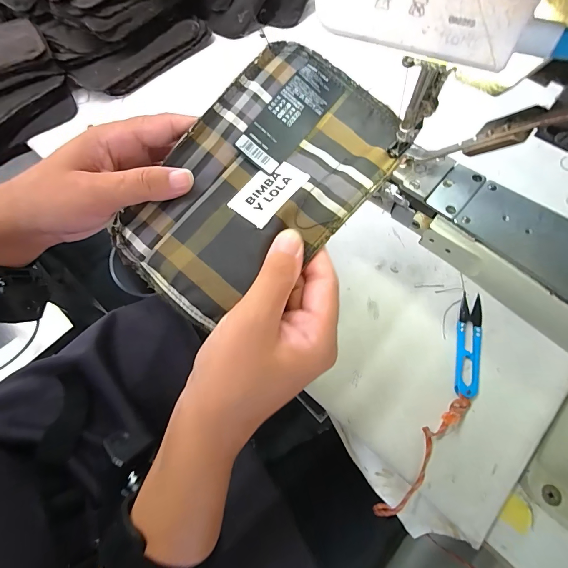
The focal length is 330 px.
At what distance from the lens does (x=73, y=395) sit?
39.7 cm

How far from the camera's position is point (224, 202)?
0.228 metres

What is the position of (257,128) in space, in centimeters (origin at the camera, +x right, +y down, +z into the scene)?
(-1.9, -10.9, 22.9)

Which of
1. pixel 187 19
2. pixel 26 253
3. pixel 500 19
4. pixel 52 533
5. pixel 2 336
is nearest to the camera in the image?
pixel 500 19

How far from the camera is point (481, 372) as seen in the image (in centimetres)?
30.1

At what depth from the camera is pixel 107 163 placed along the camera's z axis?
0.225 m

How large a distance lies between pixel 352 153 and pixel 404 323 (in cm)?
17.4

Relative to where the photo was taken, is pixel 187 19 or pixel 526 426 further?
pixel 187 19

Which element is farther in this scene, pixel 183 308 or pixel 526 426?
pixel 526 426

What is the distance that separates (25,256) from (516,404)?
1.431ft

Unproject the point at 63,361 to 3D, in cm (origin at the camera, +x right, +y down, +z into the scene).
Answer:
(-28.1, 9.9, 41.6)

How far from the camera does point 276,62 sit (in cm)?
23.4

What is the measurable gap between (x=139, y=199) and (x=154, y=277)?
2.13 inches

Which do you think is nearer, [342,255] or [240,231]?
[240,231]

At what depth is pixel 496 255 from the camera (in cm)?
20.3

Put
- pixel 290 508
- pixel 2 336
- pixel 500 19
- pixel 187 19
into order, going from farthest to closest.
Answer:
pixel 2 336 > pixel 187 19 > pixel 290 508 > pixel 500 19

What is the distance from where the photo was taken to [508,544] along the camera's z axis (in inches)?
10.52

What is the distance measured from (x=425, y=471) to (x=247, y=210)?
0.827 feet

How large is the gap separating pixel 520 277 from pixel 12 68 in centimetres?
60.2

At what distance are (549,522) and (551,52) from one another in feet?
1.140

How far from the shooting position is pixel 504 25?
108mm

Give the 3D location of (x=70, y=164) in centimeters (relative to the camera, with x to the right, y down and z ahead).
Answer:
(-14.0, -7.8, 21.4)

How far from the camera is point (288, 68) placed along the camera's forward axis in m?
0.234
